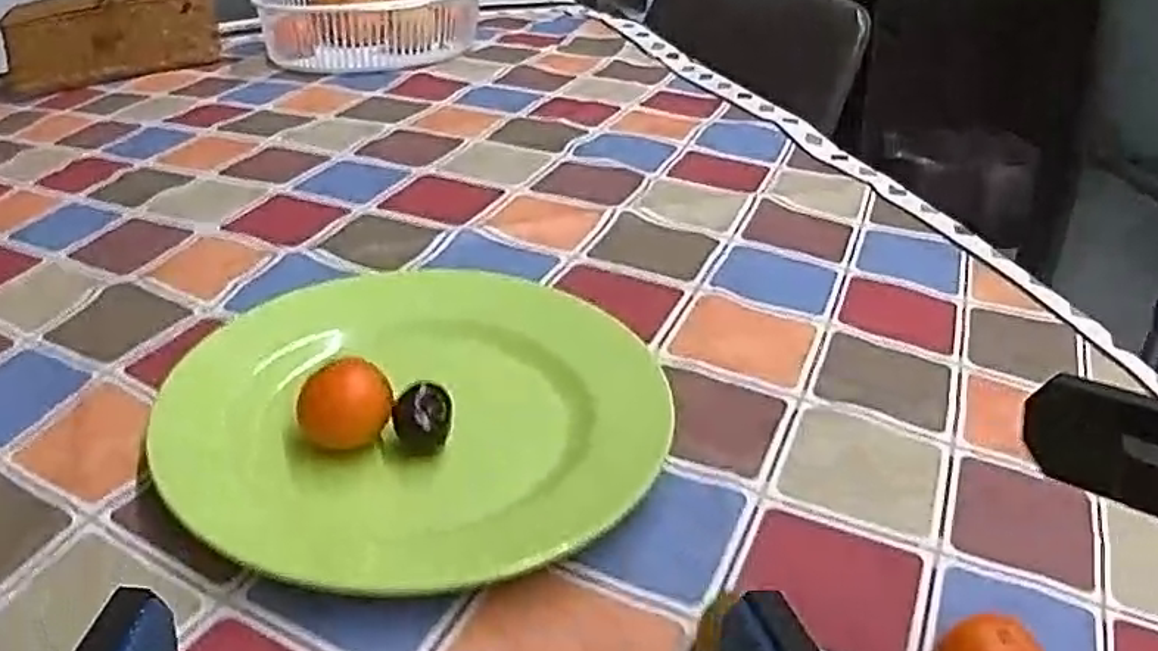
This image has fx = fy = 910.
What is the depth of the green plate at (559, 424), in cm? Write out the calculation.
Actual span ≈ 21.6 cm
Edge pixels: (146, 445), (673, 420)
Span in pixels = √((673 − 146)² + (445 − 420)²) = 528 px
Depth = focal length × actual span / span in pixels = 910 × 21.6 / 528 = 37.2 cm
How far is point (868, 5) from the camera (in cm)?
184.6
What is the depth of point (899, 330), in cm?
45.1
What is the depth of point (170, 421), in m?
0.374
